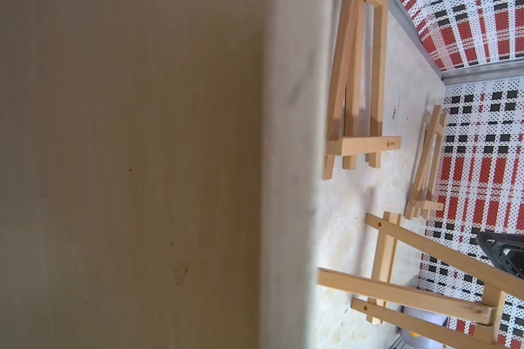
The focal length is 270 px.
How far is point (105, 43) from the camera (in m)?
0.17
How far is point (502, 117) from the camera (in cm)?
76.4
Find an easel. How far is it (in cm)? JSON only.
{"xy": [482, 312], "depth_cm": 30.7}
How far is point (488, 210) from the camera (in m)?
0.80
